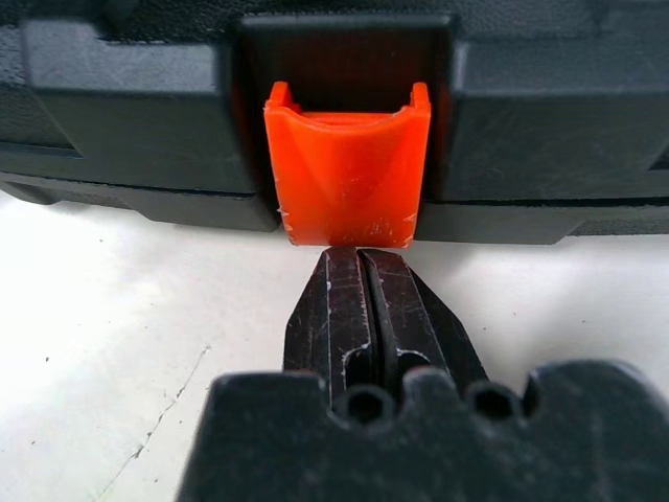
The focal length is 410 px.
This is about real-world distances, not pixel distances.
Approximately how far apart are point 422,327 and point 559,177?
0.034 meters

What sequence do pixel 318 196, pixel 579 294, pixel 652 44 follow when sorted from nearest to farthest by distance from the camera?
pixel 652 44 → pixel 318 196 → pixel 579 294

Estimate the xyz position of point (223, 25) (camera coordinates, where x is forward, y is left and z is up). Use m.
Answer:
(0.058, 0.015, 0.032)

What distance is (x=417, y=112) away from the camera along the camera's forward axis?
0.200 ft

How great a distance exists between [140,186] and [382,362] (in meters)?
0.062

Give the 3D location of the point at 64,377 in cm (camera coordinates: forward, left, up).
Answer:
(10.5, 6.9, -3.3)

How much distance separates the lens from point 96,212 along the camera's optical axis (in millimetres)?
121

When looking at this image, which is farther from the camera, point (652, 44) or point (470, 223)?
point (470, 223)

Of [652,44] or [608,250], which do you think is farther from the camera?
[608,250]

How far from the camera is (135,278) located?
113 mm

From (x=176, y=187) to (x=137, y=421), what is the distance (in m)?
0.059

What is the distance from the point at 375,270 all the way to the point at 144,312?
0.213 feet

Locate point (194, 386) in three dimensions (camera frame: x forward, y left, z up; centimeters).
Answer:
(10.1, 3.4, -3.4)

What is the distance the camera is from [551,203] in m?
0.079

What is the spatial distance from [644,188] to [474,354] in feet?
0.137

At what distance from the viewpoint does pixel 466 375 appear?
0.061 metres

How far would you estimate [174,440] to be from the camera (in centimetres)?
9.7

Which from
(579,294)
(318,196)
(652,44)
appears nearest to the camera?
(652,44)

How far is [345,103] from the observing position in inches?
2.67

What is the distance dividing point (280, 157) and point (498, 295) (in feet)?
0.207

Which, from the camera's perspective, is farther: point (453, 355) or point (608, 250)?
point (608, 250)

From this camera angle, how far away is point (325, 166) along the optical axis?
72 mm

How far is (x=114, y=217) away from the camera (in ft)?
0.397
